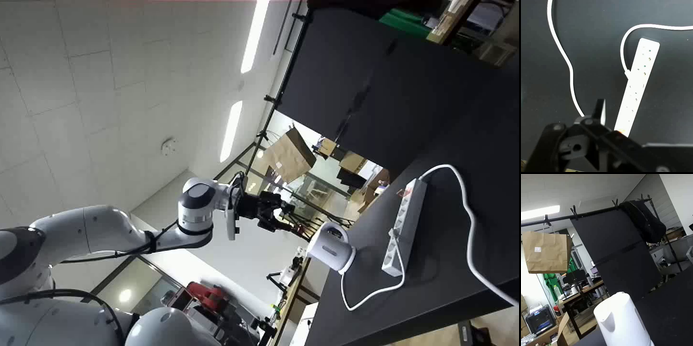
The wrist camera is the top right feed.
Input: Order point (595, 139) and the white power strip at (636, 88) by distance to the camera: which is closest?
Output: point (595, 139)
Input: Which is the far one, the black table at (680, 83) or point (569, 98)?
Output: point (569, 98)
Input: From where this photo was taken, how far away is point (691, 152), in centimetres? No need to be exact.
Output: 9
